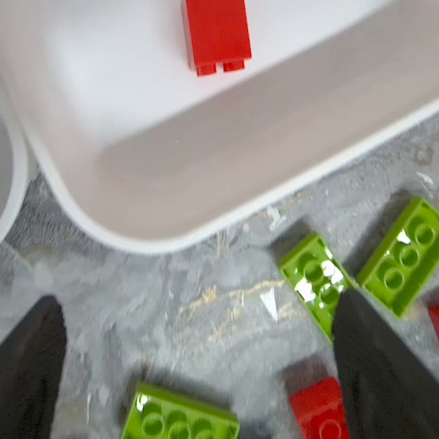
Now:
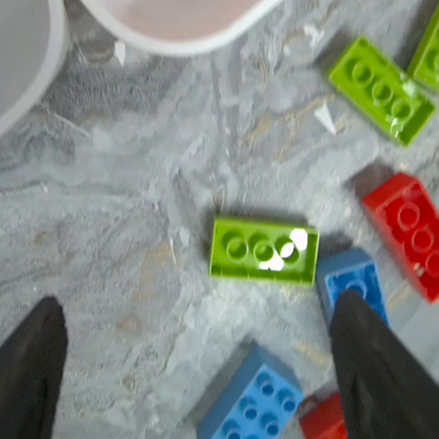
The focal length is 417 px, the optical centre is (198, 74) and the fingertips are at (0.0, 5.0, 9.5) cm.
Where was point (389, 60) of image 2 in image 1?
[341, 263]
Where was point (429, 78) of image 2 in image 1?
[377, 289]
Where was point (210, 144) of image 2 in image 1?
[151, 305]
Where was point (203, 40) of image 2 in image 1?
[157, 245]
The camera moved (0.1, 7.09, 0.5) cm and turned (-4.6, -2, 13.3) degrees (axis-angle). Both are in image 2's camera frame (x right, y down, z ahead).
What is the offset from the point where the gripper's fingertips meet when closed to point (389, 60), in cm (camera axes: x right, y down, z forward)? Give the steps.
In image 1: (341, 263)
Lens distortion: small, but non-square pixels can throw off triangulation
Estimated depth: about 24.5 cm
Right of the camera = (x - centre x) * depth / focal length = (389 - 198) * 24.5 / 417 = 11.2 cm
Down from the camera = (y - centre y) * depth / focal length = (60 - 74) * 24.5 / 417 = -0.8 cm
Offset = (right, down, depth) - fingertips = (11.2, -0.8, 24.5) - (0.0, 5.0, 9.5) = (11.2, -5.8, 15.0) cm
Would the fingertips close on that exact spot? no
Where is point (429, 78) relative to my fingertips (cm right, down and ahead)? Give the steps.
In image 1: (377, 289)
Lens distortion: small, but non-square pixels can throw off triangulation
Estimated depth: about 25.5 cm
Right of the camera = (x - centre x) * depth / focal length = (429 - 198) * 25.5 / 417 = 14.1 cm
Down from the camera = (y - centre y) * depth / focal length = (78 - 74) * 25.5 / 417 = 0.2 cm
Offset = (right, down, depth) - fingertips = (14.1, 0.2, 25.5) - (0.0, 5.0, 9.5) = (14.1, -4.8, 16.0) cm
Would the fingertips close on that exact spot? no
